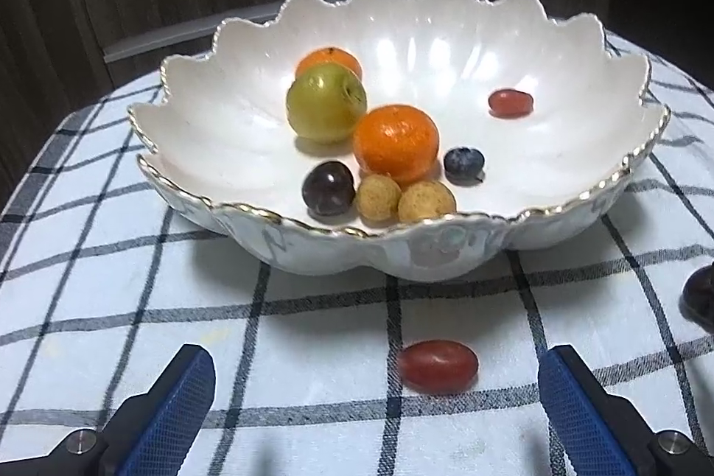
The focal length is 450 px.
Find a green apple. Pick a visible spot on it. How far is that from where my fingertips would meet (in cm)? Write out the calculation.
Where the fingertips would meet: pixel (374, 345), depth ≈ 13.1 cm
Green apple: pixel (326, 99), depth ≈ 24.1 cm
Forward = object depth − fingertip depth = 24.1 − 13.1 = 11.0 cm
Right of the fingertips ≈ -2.7 cm
Down from the fingertips ≈ -10.5 cm
Total distance = √(forward² + right² + down²) = √(11.0² + (-2.7)² + (-10.5)²) = 15.4 cm
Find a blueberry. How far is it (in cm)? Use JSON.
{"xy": [460, 162], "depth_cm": 22.9}
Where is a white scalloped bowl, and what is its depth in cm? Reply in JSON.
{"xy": [223, 159], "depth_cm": 25.3}
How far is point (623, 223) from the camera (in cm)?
21.3
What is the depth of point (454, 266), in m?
0.152
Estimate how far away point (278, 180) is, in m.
0.250
